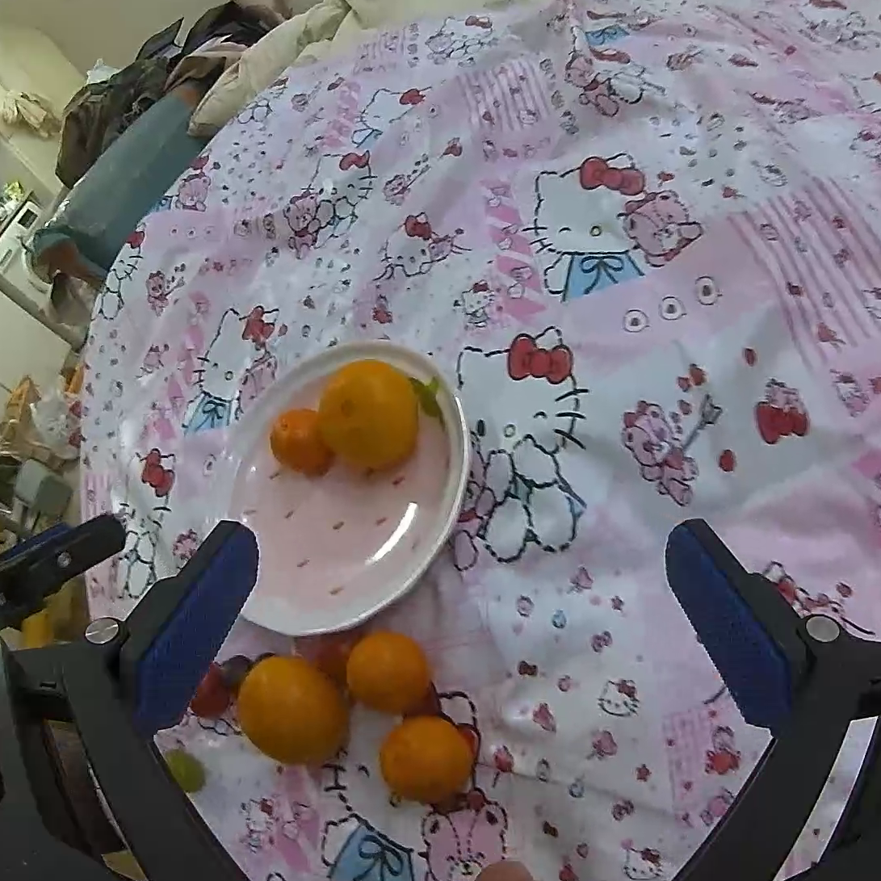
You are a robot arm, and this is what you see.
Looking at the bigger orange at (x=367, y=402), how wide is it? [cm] 5.9 centimeters
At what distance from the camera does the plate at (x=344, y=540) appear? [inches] 11.4 inches
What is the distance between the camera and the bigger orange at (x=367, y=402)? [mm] 274 millimeters
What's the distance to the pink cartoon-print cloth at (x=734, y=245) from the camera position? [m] 0.242 meters
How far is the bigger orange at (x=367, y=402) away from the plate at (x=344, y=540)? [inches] 3.5 inches
